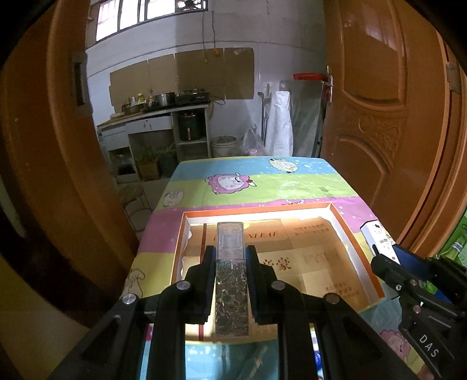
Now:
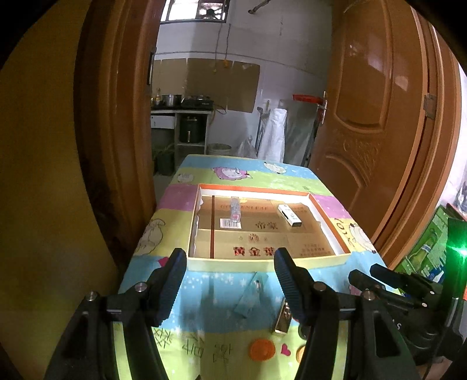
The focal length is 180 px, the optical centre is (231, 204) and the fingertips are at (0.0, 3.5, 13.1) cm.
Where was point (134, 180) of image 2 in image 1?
[92, 226]
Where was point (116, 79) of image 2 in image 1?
[17, 129]
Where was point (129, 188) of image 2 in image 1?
[85, 238]
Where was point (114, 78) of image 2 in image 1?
[15, 128]
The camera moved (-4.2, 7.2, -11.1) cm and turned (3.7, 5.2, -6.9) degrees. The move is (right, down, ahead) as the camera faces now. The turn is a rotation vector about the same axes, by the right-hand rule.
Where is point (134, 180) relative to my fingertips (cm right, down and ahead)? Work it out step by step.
Same point in image 1: (92, 226)
Lens distortion: too large to triangulate
Estimated depth: about 28.4 cm
Right of the camera: about -17.1 cm
Down from the camera: about -4.2 cm
Offset = (right, down, depth) - fingertips = (-17.1, -4.2, 28.4) - (0.0, 3.5, 13.1) = (-17.1, -7.7, 15.3) cm
Between the fingers? no
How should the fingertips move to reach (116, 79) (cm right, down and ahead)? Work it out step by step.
Same point in image 1: (17, 129)
Lens distortion: too large to triangulate
Estimated depth: about 15.7 cm
Right of the camera: about -15.2 cm
Down from the camera: about -16.5 cm
Offset = (right, down, depth) - fingertips = (-15.2, -16.5, 15.7) - (0.0, 3.5, 13.1) = (-15.2, -20.0, 2.6) cm
Between the fingers? no
